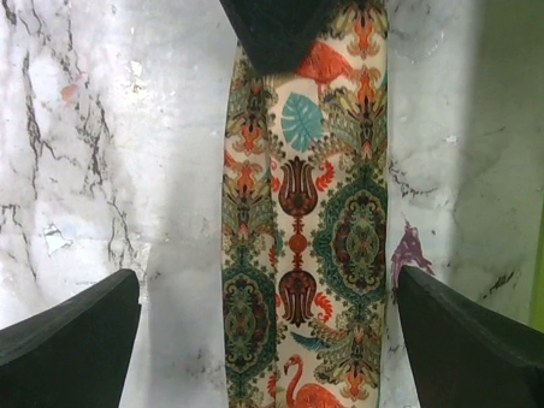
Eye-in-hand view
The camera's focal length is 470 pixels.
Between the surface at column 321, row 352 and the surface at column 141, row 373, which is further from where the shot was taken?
surface at column 141, row 373
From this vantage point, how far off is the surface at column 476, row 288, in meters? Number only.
0.162
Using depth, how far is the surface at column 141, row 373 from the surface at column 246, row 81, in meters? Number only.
0.107
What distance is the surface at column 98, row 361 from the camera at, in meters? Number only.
0.117
